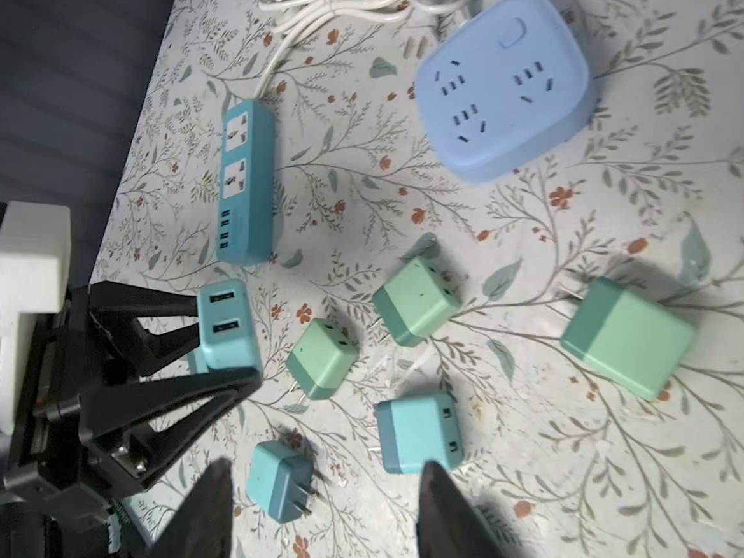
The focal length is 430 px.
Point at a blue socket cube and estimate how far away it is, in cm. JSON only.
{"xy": [417, 422], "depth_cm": 26.6}
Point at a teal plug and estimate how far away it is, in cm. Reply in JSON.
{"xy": [625, 335], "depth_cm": 20.7}
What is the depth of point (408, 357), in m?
0.308
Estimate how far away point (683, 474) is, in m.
0.204
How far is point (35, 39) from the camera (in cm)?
60.5
